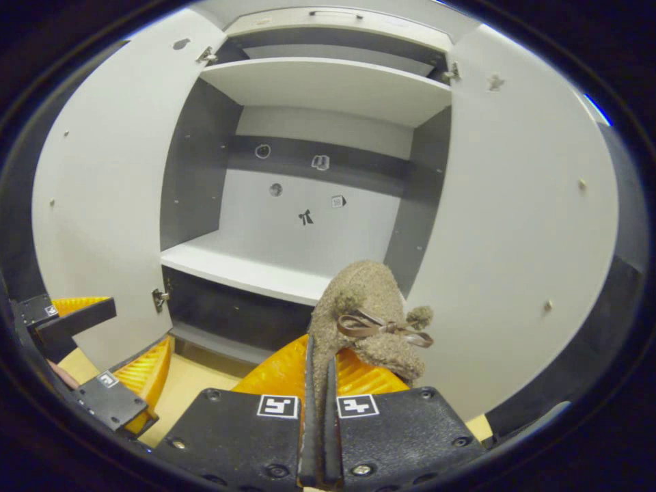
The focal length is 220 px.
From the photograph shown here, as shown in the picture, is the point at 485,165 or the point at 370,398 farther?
the point at 485,165

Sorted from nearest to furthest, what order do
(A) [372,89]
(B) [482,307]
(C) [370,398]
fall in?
(C) [370,398], (B) [482,307], (A) [372,89]

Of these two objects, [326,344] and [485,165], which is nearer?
[326,344]

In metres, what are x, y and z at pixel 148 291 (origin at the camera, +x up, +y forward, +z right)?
(-0.096, 0.303, -0.339)

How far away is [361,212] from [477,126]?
1.331 feet

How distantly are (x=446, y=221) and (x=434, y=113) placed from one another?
300 millimetres

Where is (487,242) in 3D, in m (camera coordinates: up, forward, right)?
(0.005, 0.186, 0.169)

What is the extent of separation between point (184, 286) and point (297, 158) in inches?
18.92

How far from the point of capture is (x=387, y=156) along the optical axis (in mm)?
533

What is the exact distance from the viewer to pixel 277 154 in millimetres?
550

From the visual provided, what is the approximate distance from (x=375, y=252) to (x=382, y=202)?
16.0 cm

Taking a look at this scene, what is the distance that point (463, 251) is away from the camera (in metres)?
0.228

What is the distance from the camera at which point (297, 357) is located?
0.349 ft

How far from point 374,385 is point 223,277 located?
0.325 metres

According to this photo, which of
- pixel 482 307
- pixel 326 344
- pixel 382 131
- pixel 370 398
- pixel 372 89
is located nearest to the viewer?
pixel 370 398

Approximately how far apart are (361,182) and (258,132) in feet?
1.115

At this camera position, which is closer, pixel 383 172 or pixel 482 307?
pixel 482 307

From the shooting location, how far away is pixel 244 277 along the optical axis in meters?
0.354

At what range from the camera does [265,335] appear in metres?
0.456

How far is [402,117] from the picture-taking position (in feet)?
1.434

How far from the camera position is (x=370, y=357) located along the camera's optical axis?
0.101m

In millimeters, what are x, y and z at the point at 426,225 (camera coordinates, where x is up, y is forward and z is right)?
(41, 359, 175)

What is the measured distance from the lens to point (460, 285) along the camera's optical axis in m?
0.219
